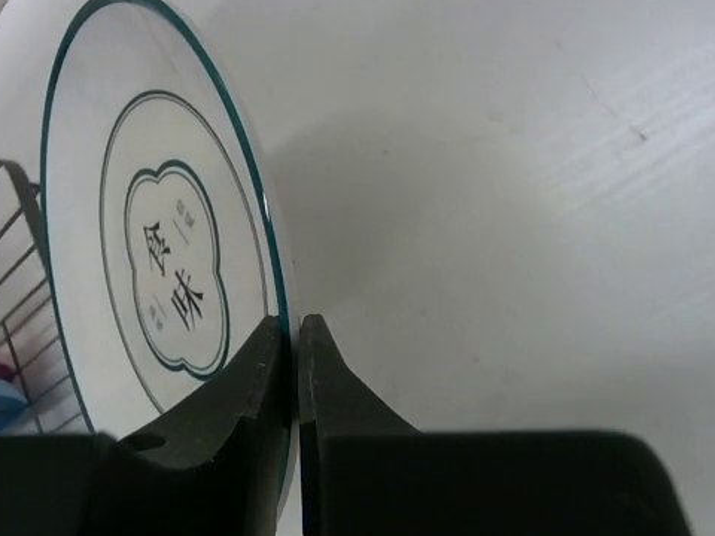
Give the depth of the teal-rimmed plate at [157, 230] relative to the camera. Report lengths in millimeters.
Depth: 184 mm.

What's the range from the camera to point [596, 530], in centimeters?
3.2 cm from the camera.

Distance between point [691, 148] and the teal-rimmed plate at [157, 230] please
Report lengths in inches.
Close to 8.5 in.

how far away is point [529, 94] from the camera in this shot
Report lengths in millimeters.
Somewhere near 280 mm.

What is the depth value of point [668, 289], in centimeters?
About 25.8 cm from the camera.

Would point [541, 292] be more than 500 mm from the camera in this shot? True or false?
False.

